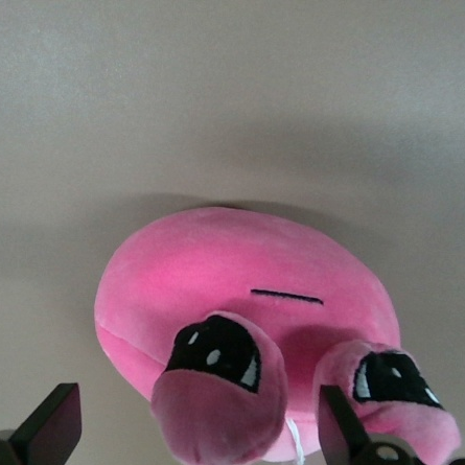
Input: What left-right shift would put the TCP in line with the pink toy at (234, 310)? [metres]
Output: Around 0.015m right.
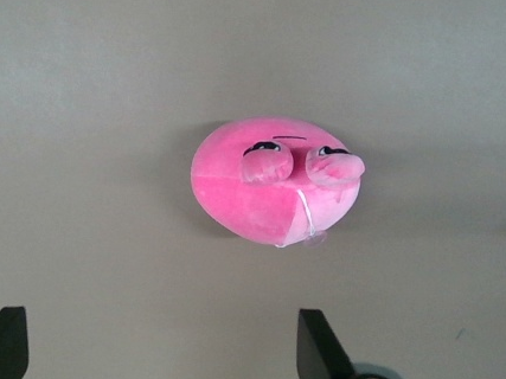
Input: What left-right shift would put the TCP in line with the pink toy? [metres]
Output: Around 0.088m right.
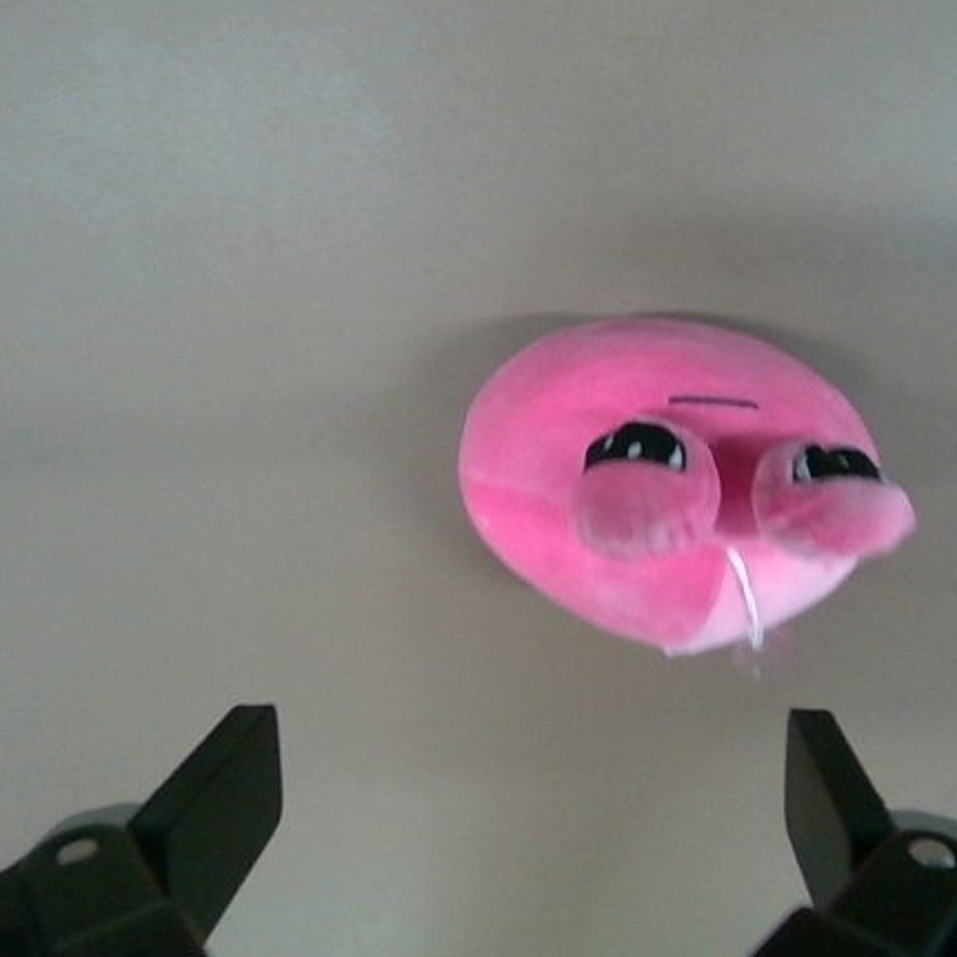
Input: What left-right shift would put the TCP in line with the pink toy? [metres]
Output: Around 0.035m right.
